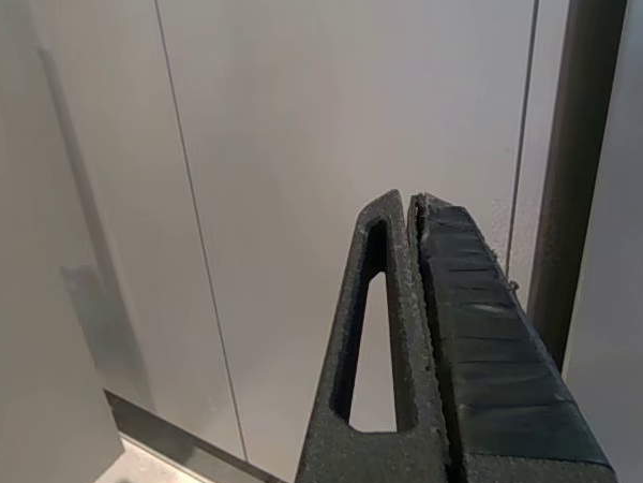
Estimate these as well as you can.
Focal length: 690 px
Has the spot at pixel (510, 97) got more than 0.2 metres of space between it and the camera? yes
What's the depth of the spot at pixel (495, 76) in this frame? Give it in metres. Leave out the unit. 0.445
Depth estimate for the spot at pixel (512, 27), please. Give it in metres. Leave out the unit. 0.423
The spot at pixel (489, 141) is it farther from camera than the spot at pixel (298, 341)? no
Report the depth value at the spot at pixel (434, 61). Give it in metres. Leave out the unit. 0.462
